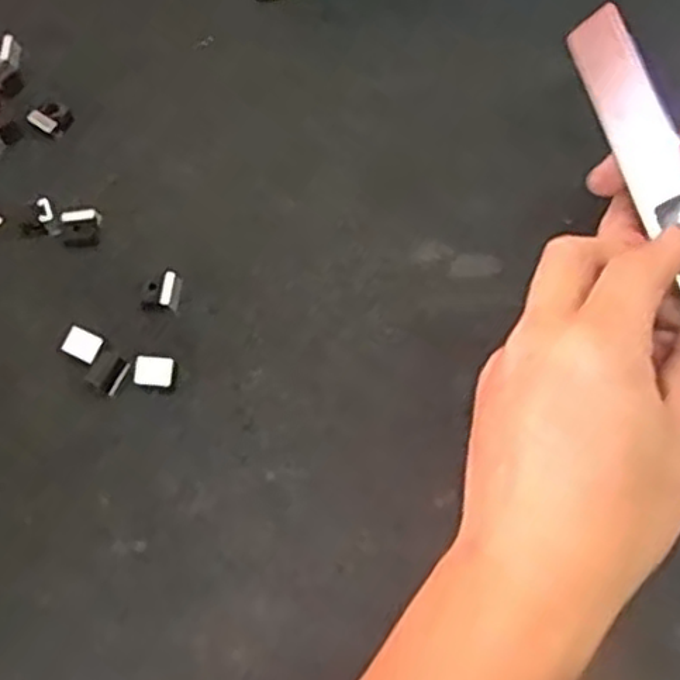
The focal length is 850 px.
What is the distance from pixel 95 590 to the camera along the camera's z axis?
0.376 m

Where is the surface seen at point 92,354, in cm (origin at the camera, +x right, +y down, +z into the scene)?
(-11.3, 0.6, 39.0)

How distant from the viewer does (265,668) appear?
36.4 cm

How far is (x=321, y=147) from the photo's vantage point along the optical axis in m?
0.439

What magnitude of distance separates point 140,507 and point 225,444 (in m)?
0.045

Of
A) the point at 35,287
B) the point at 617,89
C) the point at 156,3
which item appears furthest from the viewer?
the point at 156,3

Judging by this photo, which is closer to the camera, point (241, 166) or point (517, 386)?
point (517, 386)

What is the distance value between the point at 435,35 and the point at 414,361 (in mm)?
190

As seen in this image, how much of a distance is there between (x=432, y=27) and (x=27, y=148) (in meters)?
0.231

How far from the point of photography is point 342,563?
37.6 cm

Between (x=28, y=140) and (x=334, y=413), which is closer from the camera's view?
(x=334, y=413)

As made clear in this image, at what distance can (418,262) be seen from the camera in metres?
0.418

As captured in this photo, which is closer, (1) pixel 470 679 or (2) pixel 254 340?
(1) pixel 470 679

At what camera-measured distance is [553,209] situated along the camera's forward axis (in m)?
0.422

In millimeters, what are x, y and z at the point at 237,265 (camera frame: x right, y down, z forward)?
(-50, -37, 415)

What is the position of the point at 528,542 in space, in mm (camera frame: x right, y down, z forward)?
(61, 64, 292)

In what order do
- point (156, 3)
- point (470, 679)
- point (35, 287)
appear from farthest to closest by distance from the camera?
1. point (156, 3)
2. point (35, 287)
3. point (470, 679)

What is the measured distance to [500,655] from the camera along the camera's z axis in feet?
0.953

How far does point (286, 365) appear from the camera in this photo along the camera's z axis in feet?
1.307

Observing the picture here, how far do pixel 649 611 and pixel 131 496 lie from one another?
22.0cm

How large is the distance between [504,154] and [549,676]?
9.85 inches

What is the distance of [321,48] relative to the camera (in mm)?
456

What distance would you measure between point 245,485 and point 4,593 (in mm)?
111
